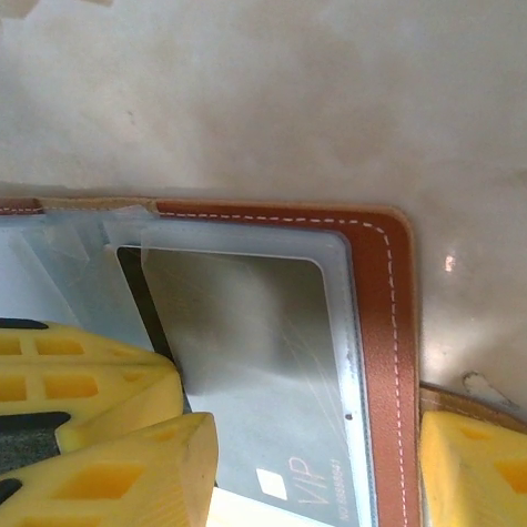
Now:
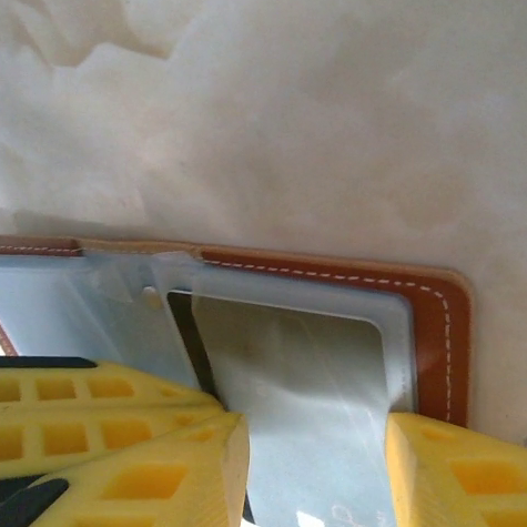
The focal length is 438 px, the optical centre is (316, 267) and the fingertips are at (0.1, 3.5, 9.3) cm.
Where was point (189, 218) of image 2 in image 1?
[140, 169]
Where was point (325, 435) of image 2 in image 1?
[277, 386]
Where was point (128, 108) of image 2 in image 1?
[76, 57]
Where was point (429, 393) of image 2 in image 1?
[374, 334]
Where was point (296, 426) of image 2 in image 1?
[249, 379]
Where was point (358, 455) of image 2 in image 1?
[310, 404]
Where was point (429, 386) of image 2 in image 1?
[374, 327]
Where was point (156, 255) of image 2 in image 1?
[115, 211]
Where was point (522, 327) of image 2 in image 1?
[451, 258]
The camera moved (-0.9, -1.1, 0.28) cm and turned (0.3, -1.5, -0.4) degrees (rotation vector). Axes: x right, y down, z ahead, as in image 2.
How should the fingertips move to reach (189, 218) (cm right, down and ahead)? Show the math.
Match in image 1: (140, 169)
Lens distortion: small
Corrected for the turn = (140, 169) rotated by (-0.3, 1.5, 0.4) degrees = (154, 171)
Shift in y = 171 − 218 = -47 px
Pixels from centre = 171 − 267 = -96 px
Depth = (focal length × move down − pixels from centre × move ahead) ÷ shift = (438 × (-1.1) − (-96) × 0.28) ÷ (-47) = (-481.8 − (-26.88)) ÷ (-47) = -454.92 ÷ (-47) = 9.7 cm
Right of the camera = (x − centre x) × depth ÷ focal length = (189 − 316) × 9.7 ÷ 438 = -2.8 cm
Down from the camera = (y − centre y) × depth ÷ focal length = (218 − 267) × 9.7 ÷ 438 = -1.1 cm
From the fingertips = (right, down, depth) − fingertips = (-2.8, -1.1, 9.7) − (0.1, 3.5, 9.3) = (-2.9, -4.6, 0.4) cm
Between the fingers? no
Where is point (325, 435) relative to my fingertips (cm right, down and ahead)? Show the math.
Match in image 1: (277, 386)
Lens distortion: small
Corrected for the turn = (277, 386) rotated by (-0.3, 1.5, 0.4) degrees = (288, 388)
Shift in y = 388 − 435 = -47 px
Pixels from centre = 388 − 267 = 121 px
Depth = (focal length × move down − pixels from centre × move ahead) ÷ shift = (438 × (-1.1) − 121 × 0.28) ÷ (-47) = (-481.8 − 33.88) ÷ (-47) = -515.68 ÷ (-47) = 11.0 cm
Right of the camera = (x − centre x) × depth ÷ focal length = (325 − 316) × 11.0 ÷ 438 = 0.2 cm
Down from the camera = (y − centre y) × depth ÷ focal length = (435 − 267) × 11.0 ÷ 438 = 4.2 cm
From the fingertips = (right, down, depth) − fingertips = (0.2, 4.2, 11.0) − (0.1, 3.5, 9.3) = (0.1, 0.7, 1.7) cm
Between the fingers? maybe
